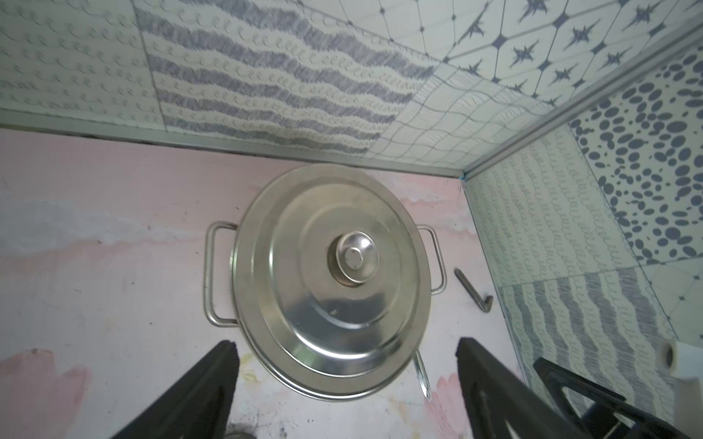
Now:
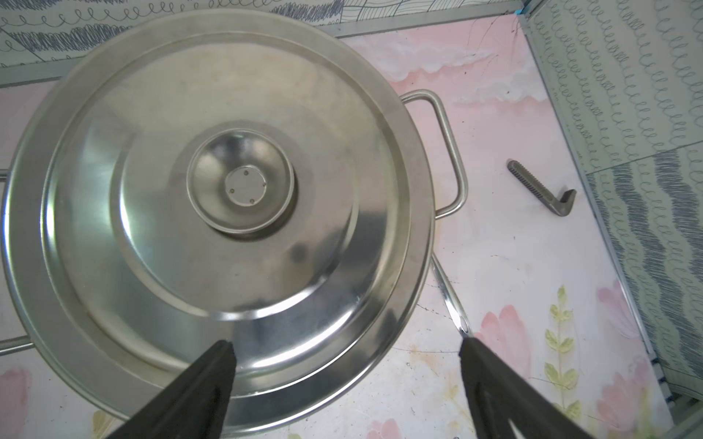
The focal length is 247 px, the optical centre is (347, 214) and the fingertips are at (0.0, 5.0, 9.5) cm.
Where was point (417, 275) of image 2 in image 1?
[424, 324]
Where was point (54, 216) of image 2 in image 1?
[273, 254]
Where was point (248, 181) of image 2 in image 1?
[354, 256]
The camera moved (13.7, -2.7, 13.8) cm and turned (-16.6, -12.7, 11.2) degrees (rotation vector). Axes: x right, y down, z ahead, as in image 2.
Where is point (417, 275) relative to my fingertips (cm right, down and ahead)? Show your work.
In image 1: (424, 324)
Lens distortion: small
With the camera's turn undone = (424, 324) rotated by (16.6, 12.7, -11.2) degrees = (495, 231)
Disparity in x = 495 - 417 = 78 px
Pixels from centre = 495 - 347 = 148 px
Depth = (focal length × move right - pixels from centre × move ahead) / disparity = (247 × 13.7 - 148 × 13.8) / 78 = (3383.9 - 2042.4) / 78 = 1341.5 / 78 = 17.2 cm
Right of the camera ≈ 5.0 cm
Down from the camera ≈ 4.0 cm
Offset = (right, down, depth) - fingertips = (5.0, 4.0, 17.2) - (0.0, 5.0, 9.5) = (5.0, -1.0, 7.7) cm
Is that point where the fingertips would close? no
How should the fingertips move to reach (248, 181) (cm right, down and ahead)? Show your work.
In image 1: (354, 256)
Lens distortion: small
With the camera's turn undone = (354, 256) rotated by (16.6, 12.7, -11.2) degrees = (411, 176)
Disparity in x = 411 - 248 = 163 px
Pixels from centre = 411 - 347 = 64 px
Depth = (focal length × move right - pixels from centre × move ahead) / disparity = (247 × 13.7 - 64 × 13.8) / 163 = (3383.9 - 883.2) / 163 = 2500.7 / 163 = 15.3 cm
Right of the camera = (x - centre x) × depth / focal length = (248 - 347) × 15.3 / 247 = -6.1 cm
Down from the camera = (y - centre y) × depth / focal length = (181 - 214) × 15.3 / 247 = -2.0 cm
Offset = (right, down, depth) - fingertips = (-6.1, -2.0, 15.3) - (0.0, 5.0, 9.5) = (-6.1, -7.0, 5.8) cm
Is that point where the fingertips would close? no
